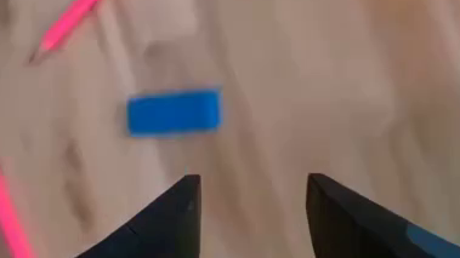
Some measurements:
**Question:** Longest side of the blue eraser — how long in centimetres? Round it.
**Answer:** Measured along its longest side, the blue eraser is about 5 cm.

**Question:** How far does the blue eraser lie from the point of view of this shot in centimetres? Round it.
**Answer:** The blue eraser has a depth from the camera of 22 cm.

